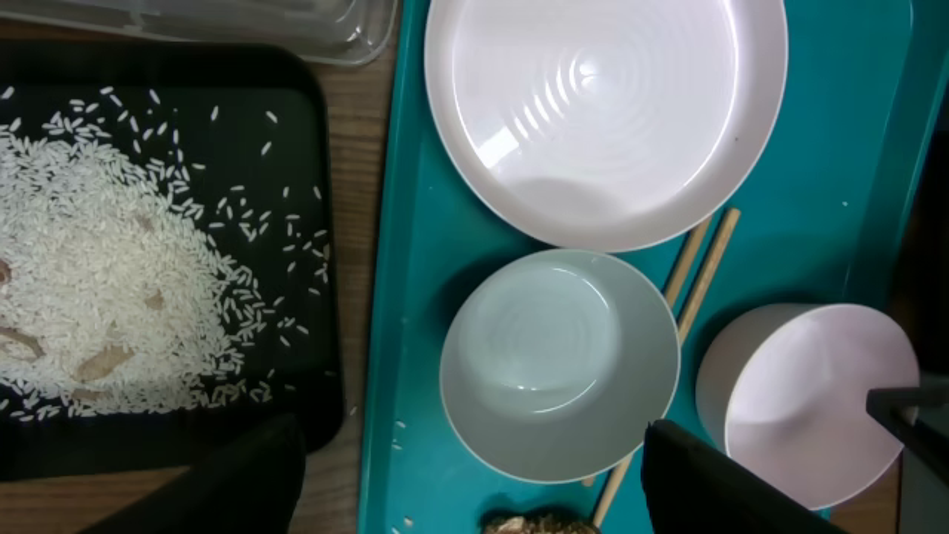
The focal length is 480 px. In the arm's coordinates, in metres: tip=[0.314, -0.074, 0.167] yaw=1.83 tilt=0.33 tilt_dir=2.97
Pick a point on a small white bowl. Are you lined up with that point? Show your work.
Small white bowl: at (561, 349)
Spot straight below the gripper: (428, 280)
Offset right in the image ≈ 0.074 m
Offset up in the image ≈ -0.039 m
Image right, in the arm's axes = (cos(yaw), sin(yaw)) = (cos(1.83), sin(1.83)) = (-0.256, 0.967)
Image up, in the arm's axes = (-sin(yaw), cos(yaw)) = (-0.967, -0.256)
Move = offset right × image right + offset up × image up = 0.074 × (-0.256, 0.967) + (-0.039) × (-0.967, -0.256) = (0.019, 0.082) m
Target = tip + move = (0.314, -0.074) + (0.019, 0.082) = (0.333, 0.008) m
Distance to move = √(0.019² + 0.082²) = 0.084 m
Lined up (within 0.02 m)? 0.084 ≥ 0.02, so no
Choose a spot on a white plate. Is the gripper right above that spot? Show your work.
White plate: at (604, 98)
Spot straight below the gripper: (428, 280)
Offset right in the image ≈ 0.092 m
Offset up in the image ≈ 0.098 m
Image right, in the arm's axes = (cos(yaw), sin(yaw)) = (cos(1.83), sin(1.83)) = (-0.256, 0.967)
Image up, in the arm's axes = (-sin(yaw), cos(yaw)) = (-0.967, -0.256)
Move = offset right × image right + offset up × image up = 0.092 × (-0.256, 0.967) + 0.098 × (-0.967, -0.256) = (-0.118, 0.064) m
Target = tip + move = (0.314, -0.074) + (-0.118, 0.064) = (0.196, -0.010) m
Distance to move = √((-0.118)² + 0.064²) = 0.134 m
Lined up (within 0.02 m)? 0.134 ≥ 0.02, so no
